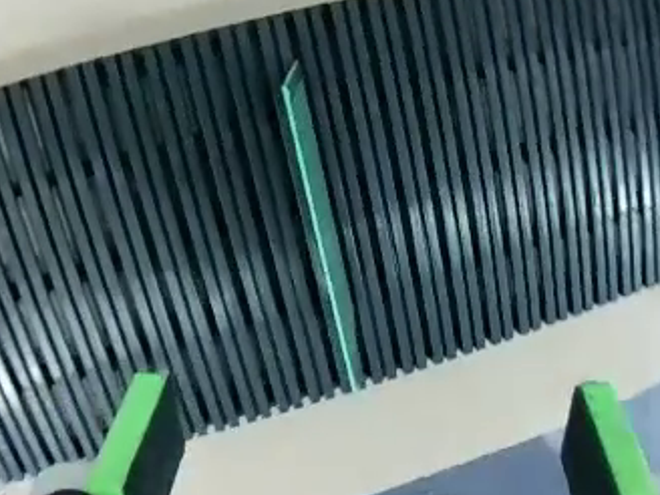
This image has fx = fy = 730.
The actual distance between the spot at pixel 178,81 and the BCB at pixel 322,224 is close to 8.7 cm.
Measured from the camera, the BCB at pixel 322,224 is 31.1 cm away.
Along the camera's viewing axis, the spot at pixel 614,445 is 11.3 cm out.
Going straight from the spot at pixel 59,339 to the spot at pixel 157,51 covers 13.2 cm.
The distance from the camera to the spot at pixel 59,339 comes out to 30.2 cm.
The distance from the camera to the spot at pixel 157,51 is 27.8 cm.
